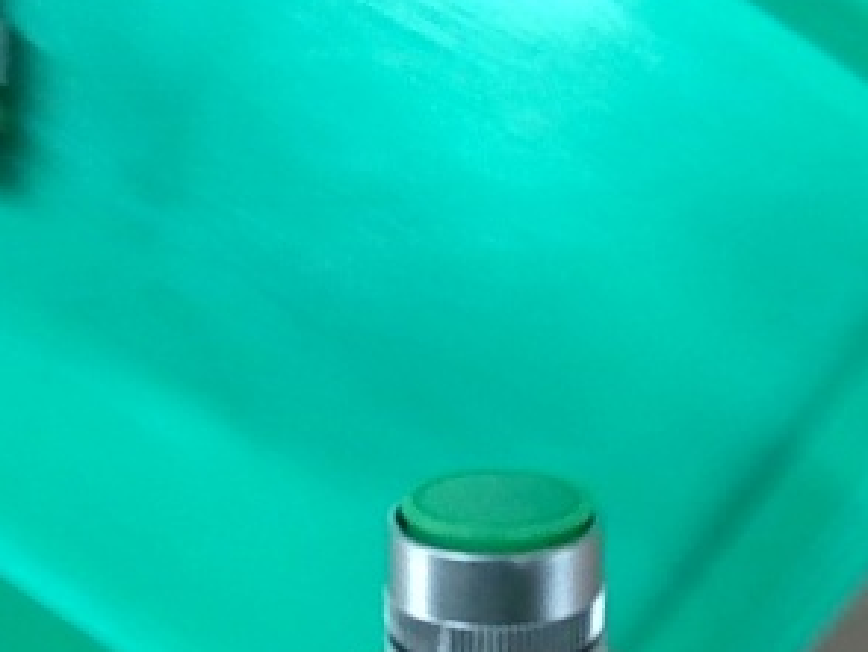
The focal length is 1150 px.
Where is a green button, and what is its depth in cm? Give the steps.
Pixel: (485, 514)
Edges: (400, 513), (591, 513)
Apparent span = 591 - 400 = 191 px
Physical span ≈ 2.3 cm
Depth = focal length * physical span / apparent span = 1150 * 2.3 / 191 = 13.8 cm
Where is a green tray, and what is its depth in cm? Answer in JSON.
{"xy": [479, 119], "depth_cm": 23.3}
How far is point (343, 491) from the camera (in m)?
0.264
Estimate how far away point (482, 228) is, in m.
0.239
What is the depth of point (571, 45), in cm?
22.5
